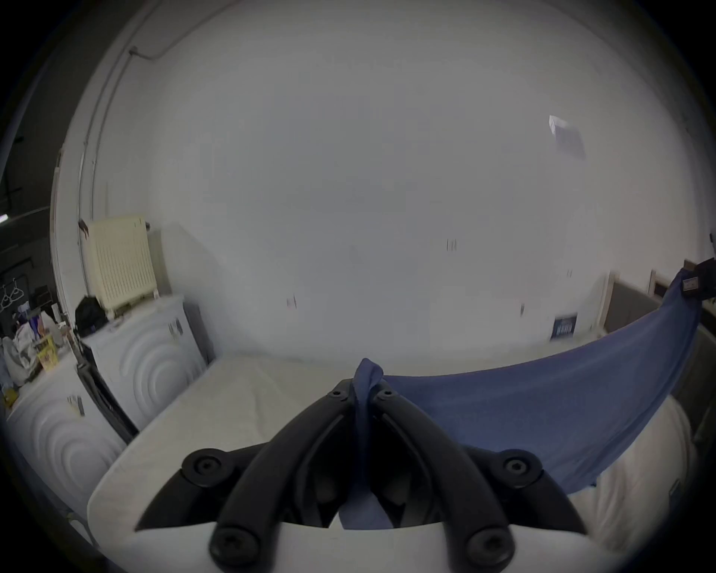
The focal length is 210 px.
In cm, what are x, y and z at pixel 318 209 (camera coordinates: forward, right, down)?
(73.2, -14.4, -28.4)

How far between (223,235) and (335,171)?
0.578 m

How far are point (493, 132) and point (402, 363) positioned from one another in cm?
96.6

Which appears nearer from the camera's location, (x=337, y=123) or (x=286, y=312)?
(x=337, y=123)

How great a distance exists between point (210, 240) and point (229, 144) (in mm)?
458

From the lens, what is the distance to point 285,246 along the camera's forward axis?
2.608 ft

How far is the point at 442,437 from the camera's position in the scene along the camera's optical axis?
2.29 inches

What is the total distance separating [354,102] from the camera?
593 millimetres

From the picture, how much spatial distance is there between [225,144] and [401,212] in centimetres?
84.6

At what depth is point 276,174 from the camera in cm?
71.4

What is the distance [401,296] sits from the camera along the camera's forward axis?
30.66 inches

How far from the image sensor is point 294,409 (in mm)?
579

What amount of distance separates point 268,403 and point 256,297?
474 mm

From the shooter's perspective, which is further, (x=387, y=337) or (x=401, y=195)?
(x=387, y=337)

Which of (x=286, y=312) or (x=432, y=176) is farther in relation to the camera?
(x=286, y=312)

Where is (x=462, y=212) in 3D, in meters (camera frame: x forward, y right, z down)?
(0.657, 0.365, -0.260)

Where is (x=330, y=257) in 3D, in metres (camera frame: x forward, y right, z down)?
(0.779, -0.104, -0.110)

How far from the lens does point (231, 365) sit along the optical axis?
80.1 centimetres

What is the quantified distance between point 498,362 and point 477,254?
42.9 cm

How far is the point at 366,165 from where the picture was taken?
2.173 ft

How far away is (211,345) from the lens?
105.4cm
